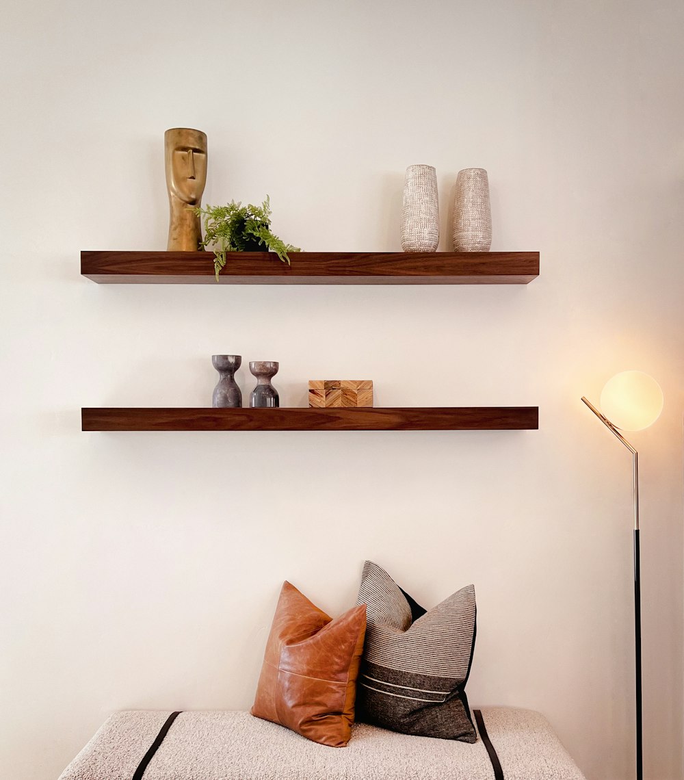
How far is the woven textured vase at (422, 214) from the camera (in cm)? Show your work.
Edges: (419, 164), (419, 252)
Physical size ≈ 26.7 cm
Apparent size = 252 - 164 = 88 px
Focal length ≈ 660 px
Depth = focal length × physical size / apparent size = 660 × 26.7 / 88 = 200.2 cm
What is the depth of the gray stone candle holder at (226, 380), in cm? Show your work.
Edges: (226, 355), (227, 408)
Physical size ≈ 16.3 cm
Apparent size = √((227 - 226)² + (408 - 355)²) = 53 px
Depth = focal length × physical size / apparent size = 660 × 16.3 / 53 = 203.0 cm
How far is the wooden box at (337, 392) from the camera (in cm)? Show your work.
Edges: (308, 394), (373, 393)
Physical size ≈ 19.8 cm
Apparent size = √((373 - 308)² + (394 - 393)²) = 65 px
Depth = focal length × physical size / apparent size = 660 × 19.8 / 65 = 201.0 cm
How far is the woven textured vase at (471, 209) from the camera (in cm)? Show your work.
Edges: (471, 168), (471, 252)
Physical size ≈ 25.6 cm
Apparent size = 252 - 168 = 84 px
Depth = focal length × physical size / apparent size = 660 × 25.6 / 84 = 201.1 cm
